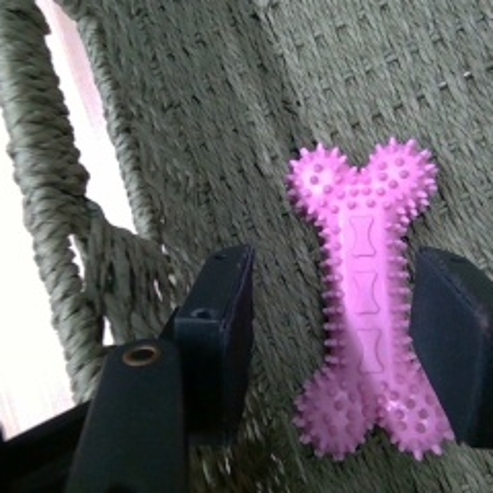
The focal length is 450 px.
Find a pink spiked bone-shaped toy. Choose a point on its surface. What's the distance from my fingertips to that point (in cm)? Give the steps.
Where the fingertips would meet: at (324, 272), depth ≈ 11.2 cm
Pink spiked bone-shaped toy: at (370, 389), depth ≈ 15.1 cm
Forward = object depth − fingertip depth = 15.1 − 11.2 = 3.9 cm
Right of the fingertips ≈ 1.9 cm
Down from the fingertips ≈ 4.2 cm
Total distance = √(forward² + right² + down²) = √(3.9² + 1.9² + 4.2²) = 6.0 cm
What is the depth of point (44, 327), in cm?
21.9
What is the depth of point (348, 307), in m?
0.16
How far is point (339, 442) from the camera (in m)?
0.15
